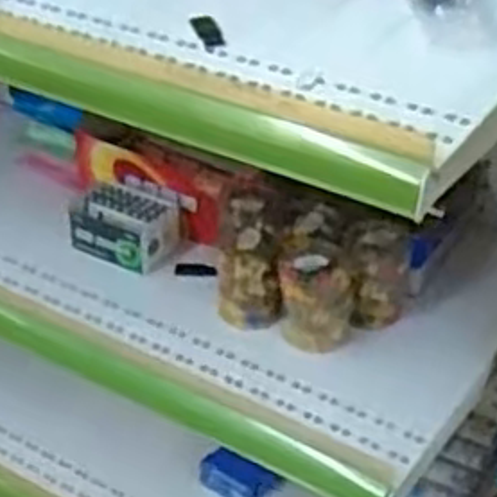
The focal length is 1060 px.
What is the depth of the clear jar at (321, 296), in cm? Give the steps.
Endpoints: (316, 238), (320, 353)
True span: about 9.8 cm
Span in pixels = sqrt((320 - 316)^2 + (353 - 238)^2) = 115 px
Depth = focal length * true span / span in pixels = 1060 * 9.8 / 115 = 90.3 cm
